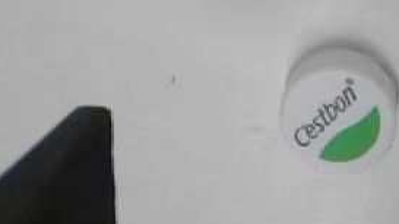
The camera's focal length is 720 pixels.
Query: Tell me the width of the cap at (339, 107) in the real world.
Result: Approx. 1.2 in
Query: How far is the cap at (339, 107) from where the picture was taken?
Result: Approx. 7.4 in
